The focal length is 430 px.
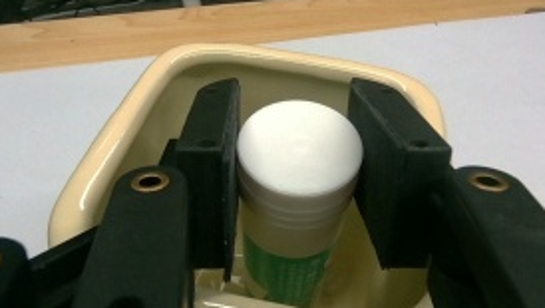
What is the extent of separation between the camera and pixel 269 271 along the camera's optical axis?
0.341 feet

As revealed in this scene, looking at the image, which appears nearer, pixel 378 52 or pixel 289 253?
pixel 289 253

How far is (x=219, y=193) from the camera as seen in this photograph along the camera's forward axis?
78 millimetres

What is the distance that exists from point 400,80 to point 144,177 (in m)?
0.069

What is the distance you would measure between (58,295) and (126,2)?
1.820 m

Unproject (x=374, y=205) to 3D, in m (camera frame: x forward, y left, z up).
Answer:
(0.088, -0.021, -0.010)

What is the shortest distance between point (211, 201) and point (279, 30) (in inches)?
12.76

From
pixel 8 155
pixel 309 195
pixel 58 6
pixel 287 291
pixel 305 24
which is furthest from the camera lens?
pixel 58 6

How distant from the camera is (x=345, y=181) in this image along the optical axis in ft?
0.290

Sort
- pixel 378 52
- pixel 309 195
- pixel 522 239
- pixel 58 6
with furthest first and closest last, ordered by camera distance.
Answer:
pixel 58 6
pixel 378 52
pixel 309 195
pixel 522 239

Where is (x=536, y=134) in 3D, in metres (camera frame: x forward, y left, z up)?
(0.276, -0.168, 0.013)

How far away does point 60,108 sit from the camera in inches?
10.64

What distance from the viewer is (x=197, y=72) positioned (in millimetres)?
129

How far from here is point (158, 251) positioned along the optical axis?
0.194ft

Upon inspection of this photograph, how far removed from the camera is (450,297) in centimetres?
7.3

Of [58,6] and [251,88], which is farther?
[58,6]

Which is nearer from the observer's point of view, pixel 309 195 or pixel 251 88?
pixel 309 195

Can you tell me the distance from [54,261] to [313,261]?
0.055 meters

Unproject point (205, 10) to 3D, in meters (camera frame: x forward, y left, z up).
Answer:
(0.398, 0.063, 0.134)

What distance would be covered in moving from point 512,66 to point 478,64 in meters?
0.026

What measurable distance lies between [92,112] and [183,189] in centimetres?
22.3

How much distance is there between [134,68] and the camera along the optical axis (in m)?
0.306

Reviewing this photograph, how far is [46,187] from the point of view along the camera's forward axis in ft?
0.751
